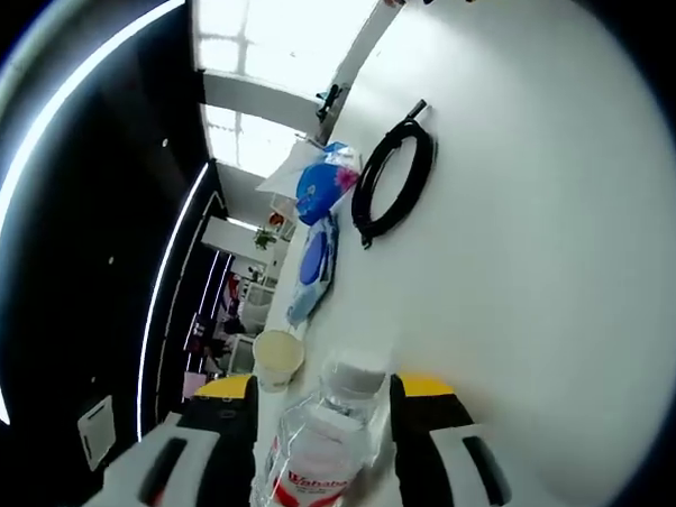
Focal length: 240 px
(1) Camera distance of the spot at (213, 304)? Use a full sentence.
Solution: Seen from the camera, the spot at (213, 304) lies at a depth of 5211 mm.
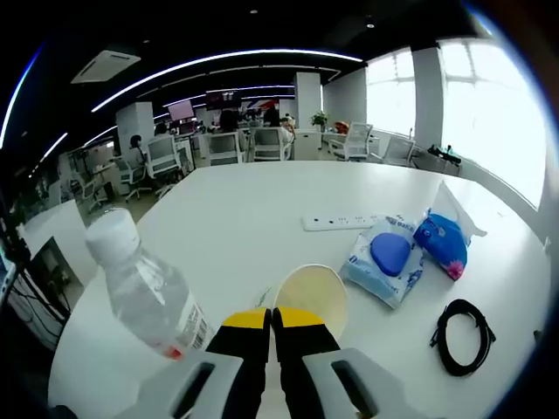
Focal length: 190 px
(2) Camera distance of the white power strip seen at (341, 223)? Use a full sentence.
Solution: Seen from the camera, the white power strip seen at (341, 223) lies at a depth of 390 mm.
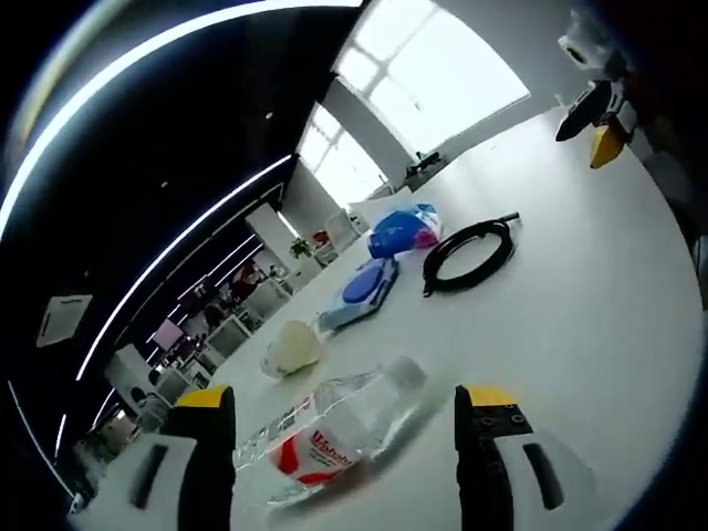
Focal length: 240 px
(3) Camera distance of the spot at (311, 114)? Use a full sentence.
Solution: Seen from the camera, the spot at (311, 114) lies at a depth of 3654 mm.
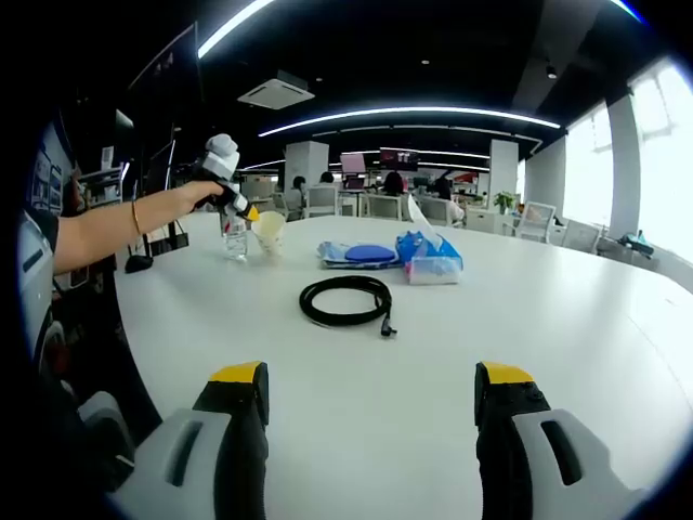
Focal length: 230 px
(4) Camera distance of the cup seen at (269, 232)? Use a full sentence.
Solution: Seen from the camera, the cup seen at (269, 232) lies at a depth of 446 mm.
